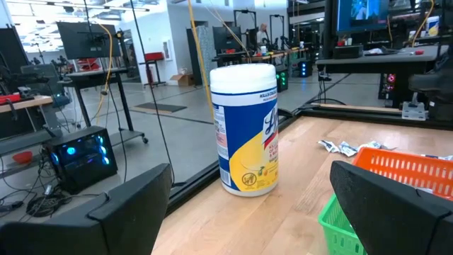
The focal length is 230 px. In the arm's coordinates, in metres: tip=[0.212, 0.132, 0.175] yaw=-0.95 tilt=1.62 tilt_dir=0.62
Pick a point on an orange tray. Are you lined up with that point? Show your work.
Orange tray: at (419, 171)
Going straight down, the gripper lands: below the image
Offset right in the image ≈ 0.278 m
Offset up in the image ≈ 0.225 m
Image right, in the arm's axes = (cos(yaw), sin(yaw)) = (cos(-0.95), sin(-0.95)) = (0.582, -0.813)
Image up, in the arm's axes = (-sin(yaw), cos(yaw)) = (0.813, 0.582)
Move = offset right · image right + offset up · image up = 0.278 · (0.582, -0.813) + 0.225 · (0.813, 0.582) = (0.345, -0.095) m
Target = tip + move = (0.212, 0.132) + (0.345, -0.095) = (0.557, 0.037) m
Distance to move = √(0.345² + (-0.095)²) = 0.358 m
Lined up (within 0.02 m)? 0.358 ≥ 0.02, so no
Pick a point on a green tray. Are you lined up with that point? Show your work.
Green tray: at (342, 239)
Going straight down, the gripper lands: below the image
Offset right in the image ≈ 0.095 m
Offset up in the image ≈ 0.091 m
Image right, in the arm's axes = (cos(yaw), sin(yaw)) = (cos(-0.95), sin(-0.95)) = (0.582, -0.813)
Image up, in the arm's axes = (-sin(yaw), cos(yaw)) = (0.813, 0.582)
Move = offset right · image right + offset up · image up = 0.095 · (0.582, -0.813) + 0.091 · (0.813, 0.582) = (0.129, -0.024) m
Target = tip + move = (0.212, 0.132) + (0.129, -0.024) = (0.341, 0.108) m
Distance to move = √(0.129² + (-0.024)²) = 0.131 m
Lined up (within 0.02 m)? 0.131 ≥ 0.02, so no
